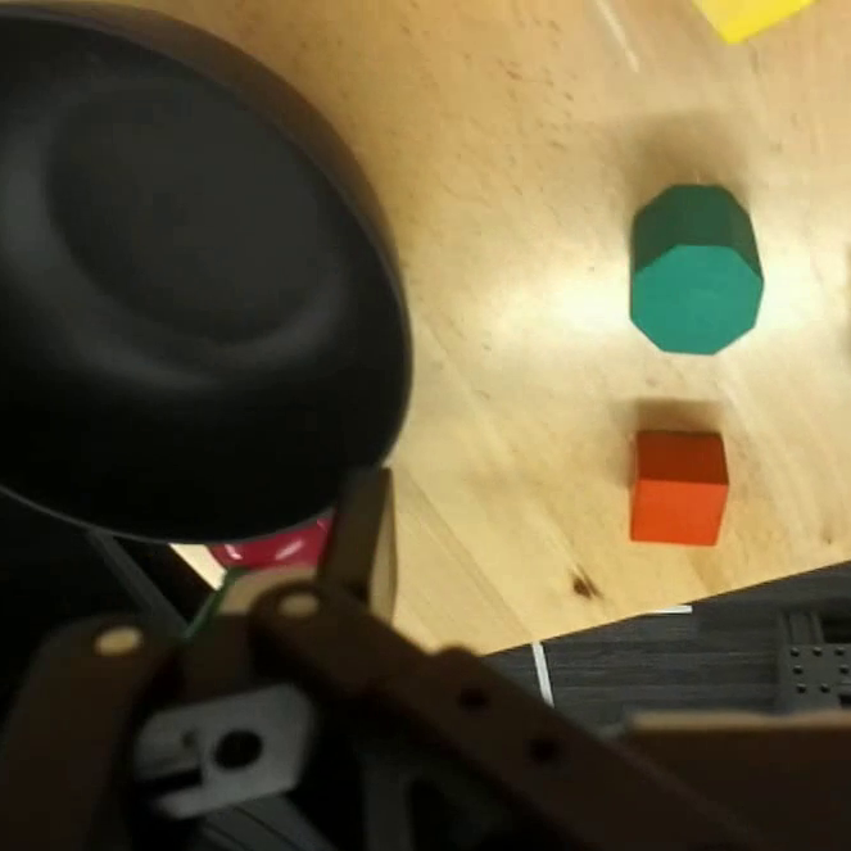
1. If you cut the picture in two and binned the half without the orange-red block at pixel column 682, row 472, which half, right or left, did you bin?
Left.
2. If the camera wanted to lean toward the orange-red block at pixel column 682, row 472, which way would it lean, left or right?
Right.
